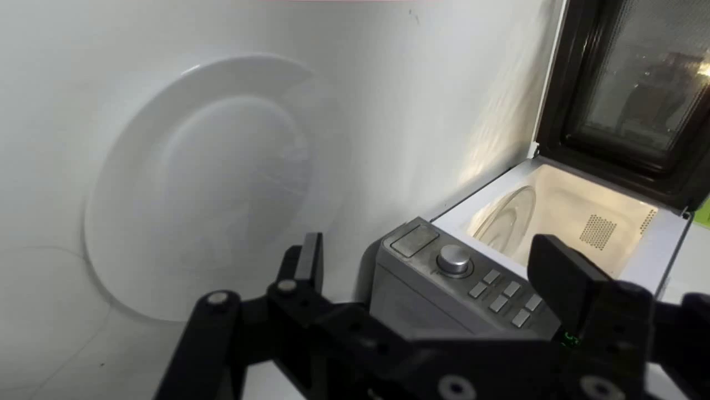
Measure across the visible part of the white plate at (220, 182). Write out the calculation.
Actual size ≈ 19.6 cm
Opposite edges: (111, 293), (320, 80)
Size in the image = √((320 − 111)² + (293 − 80)²) = 298 px
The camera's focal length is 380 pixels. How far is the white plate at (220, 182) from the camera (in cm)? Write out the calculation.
Distance from the camera = focal length × actual size ÷ size in the image = 380 × 19.6 ÷ 298 = 25.0 cm
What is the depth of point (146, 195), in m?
0.222
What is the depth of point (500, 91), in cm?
50.4
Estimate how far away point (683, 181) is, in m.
0.548
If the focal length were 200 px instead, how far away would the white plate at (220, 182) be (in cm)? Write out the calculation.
Distance from the camera = focal length × actual size ÷ size in the image = 200 × 19.6 ÷ 298 = 13.2 cm
